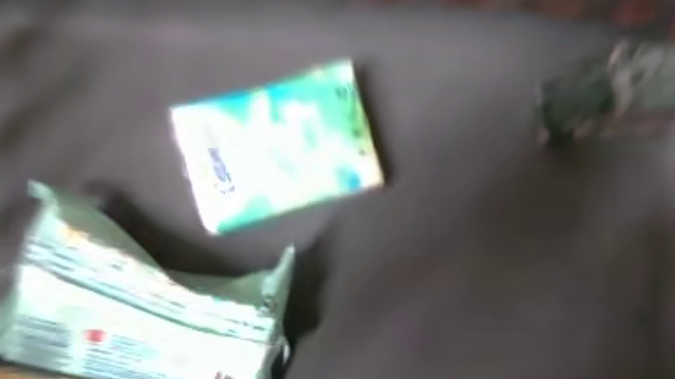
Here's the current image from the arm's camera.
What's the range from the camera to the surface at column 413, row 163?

About 26.1 cm

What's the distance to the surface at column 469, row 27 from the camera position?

About 26.4 cm

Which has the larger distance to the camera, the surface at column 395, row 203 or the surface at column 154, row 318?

The surface at column 395, row 203

